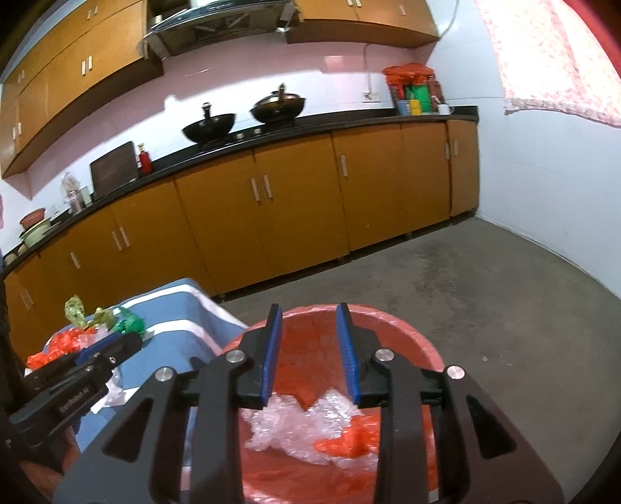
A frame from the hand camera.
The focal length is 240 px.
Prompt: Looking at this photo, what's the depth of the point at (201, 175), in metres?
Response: The distance from the camera to the point at (201, 175) is 0.934 m.

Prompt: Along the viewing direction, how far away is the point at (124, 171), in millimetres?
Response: Along the camera's viewing axis, the point at (124, 171) is 1174 mm out.

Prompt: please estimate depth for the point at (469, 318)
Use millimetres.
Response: From the viewpoint of this photo, the point at (469, 318) is 783 mm away.

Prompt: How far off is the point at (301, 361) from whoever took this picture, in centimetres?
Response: The point at (301, 361) sits 35.1 cm from the camera.

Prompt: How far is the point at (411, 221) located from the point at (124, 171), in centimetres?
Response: Measured point to point, the point at (411, 221) and the point at (124, 171) are 190.4 cm apart.

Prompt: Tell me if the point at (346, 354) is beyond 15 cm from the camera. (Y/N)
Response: N

